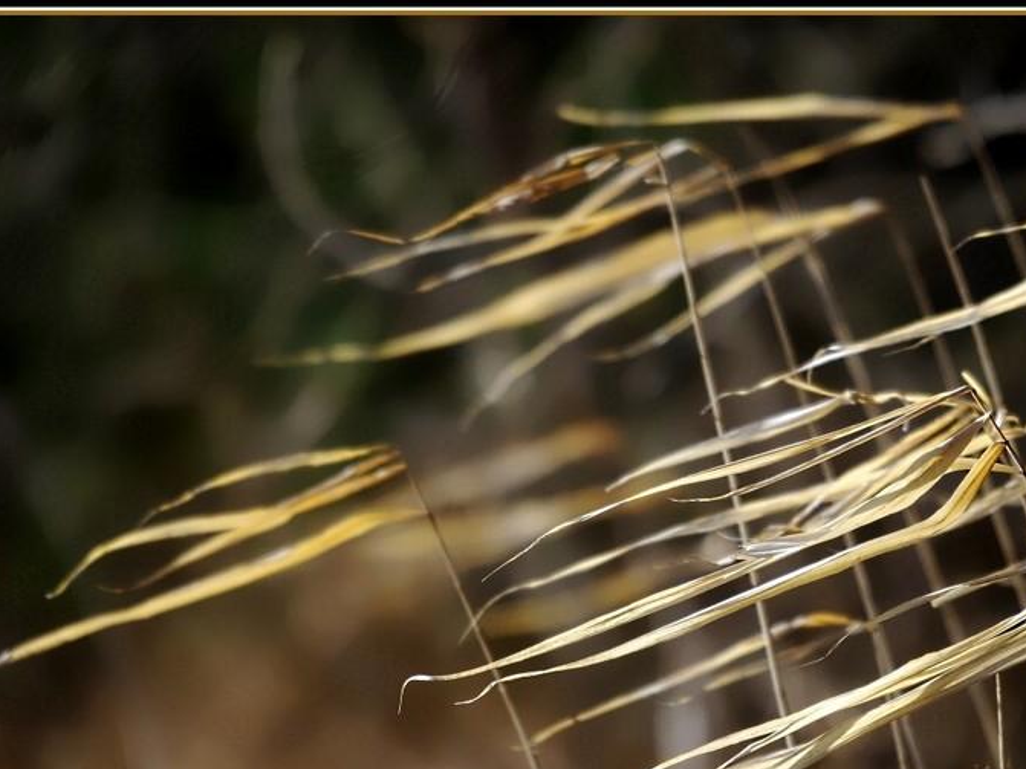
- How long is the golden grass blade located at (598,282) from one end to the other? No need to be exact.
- Around 176 mm
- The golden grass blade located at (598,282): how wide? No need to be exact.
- Around 11 mm
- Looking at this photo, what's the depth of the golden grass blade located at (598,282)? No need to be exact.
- Around 466 mm
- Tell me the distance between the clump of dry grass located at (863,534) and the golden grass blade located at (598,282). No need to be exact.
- Around 112 mm
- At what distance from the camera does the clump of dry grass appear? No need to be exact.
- Around 485 mm
